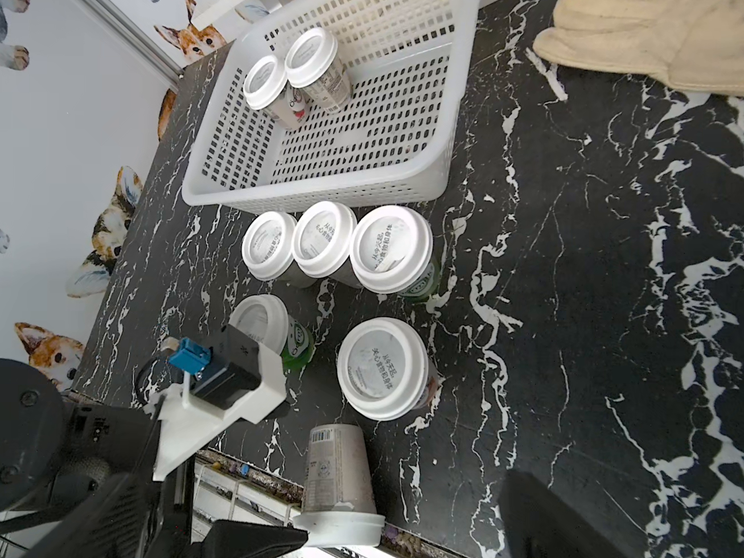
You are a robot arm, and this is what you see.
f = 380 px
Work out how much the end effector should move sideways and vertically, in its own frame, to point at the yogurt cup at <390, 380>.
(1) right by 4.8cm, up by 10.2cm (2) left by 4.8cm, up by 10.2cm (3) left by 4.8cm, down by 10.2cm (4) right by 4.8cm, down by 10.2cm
(4) right by 4.8cm, down by 10.2cm

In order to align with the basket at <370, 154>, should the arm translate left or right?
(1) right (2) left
(1) right

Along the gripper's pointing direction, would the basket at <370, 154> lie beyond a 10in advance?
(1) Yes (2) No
(1) Yes

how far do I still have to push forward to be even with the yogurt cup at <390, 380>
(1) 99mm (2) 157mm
(2) 157mm

